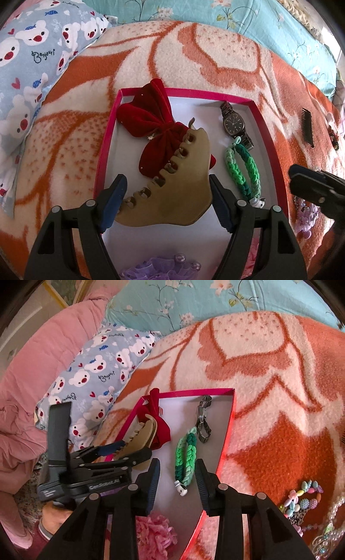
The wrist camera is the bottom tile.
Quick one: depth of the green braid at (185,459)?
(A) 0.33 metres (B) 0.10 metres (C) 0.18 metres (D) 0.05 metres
C
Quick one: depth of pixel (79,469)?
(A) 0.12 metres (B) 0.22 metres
A
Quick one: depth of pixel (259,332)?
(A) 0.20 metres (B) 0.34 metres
A
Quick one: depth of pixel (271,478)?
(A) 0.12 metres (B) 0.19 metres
A
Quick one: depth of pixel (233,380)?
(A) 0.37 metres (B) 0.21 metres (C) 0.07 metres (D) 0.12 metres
B
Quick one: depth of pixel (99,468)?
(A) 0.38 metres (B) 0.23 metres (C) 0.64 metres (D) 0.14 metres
D
